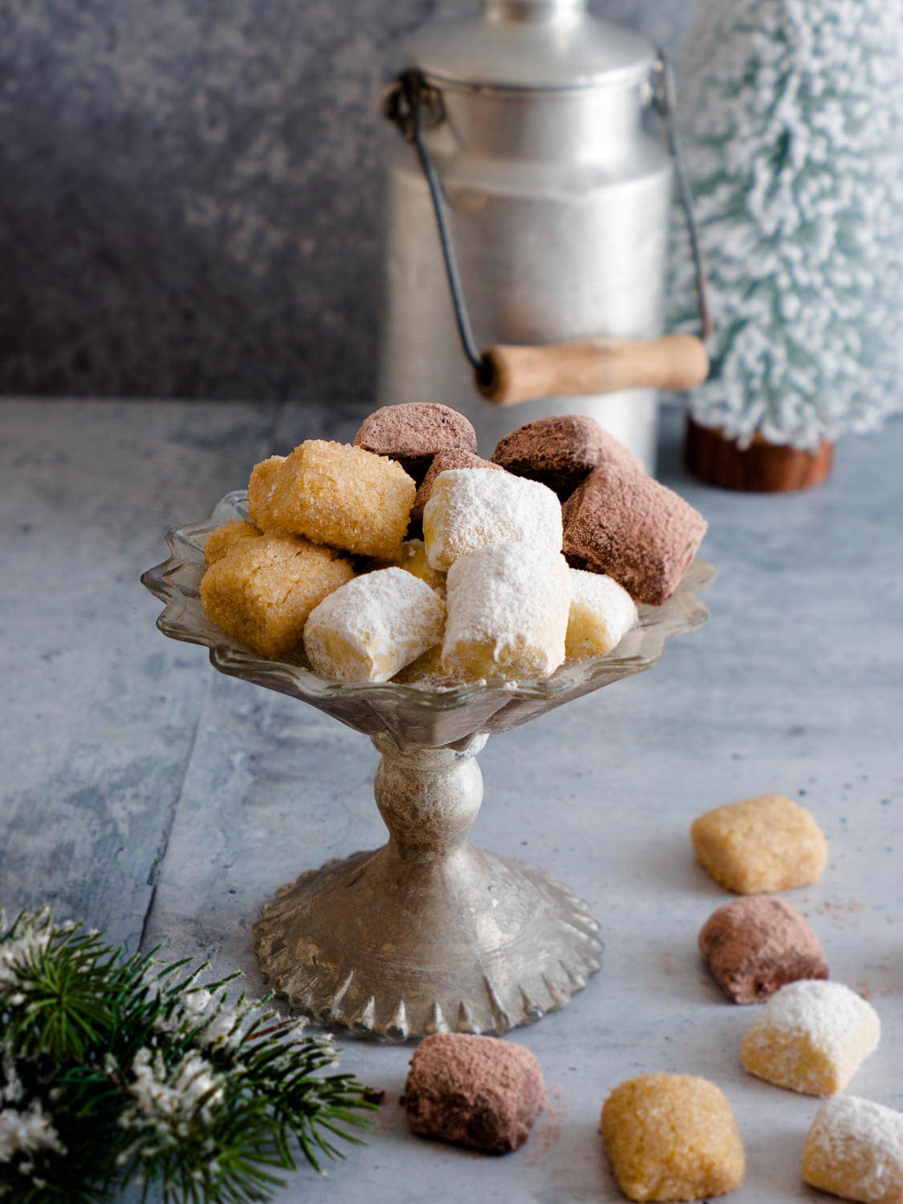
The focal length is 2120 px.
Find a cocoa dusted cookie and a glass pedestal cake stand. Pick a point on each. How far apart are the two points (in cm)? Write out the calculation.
Cocoa dusted cookie: pixel (563, 452), depth ≈ 54.5 cm
Glass pedestal cake stand: pixel (426, 873), depth ≈ 57.5 cm
Offset across the image ≈ 11.8 cm
Depth offset = 57.5 - 54.5 = 3.0 cm
Distance = √(offset across the image² + depth offset²) = √(11.8² + 3.0²) = 12.2 cm
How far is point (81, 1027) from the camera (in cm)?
49.1
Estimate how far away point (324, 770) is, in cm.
68.3
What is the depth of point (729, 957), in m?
0.574
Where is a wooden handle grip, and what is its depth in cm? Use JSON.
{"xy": [590, 368], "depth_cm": 79.5}
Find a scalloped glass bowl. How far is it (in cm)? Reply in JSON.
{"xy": [406, 698], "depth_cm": 48.5}
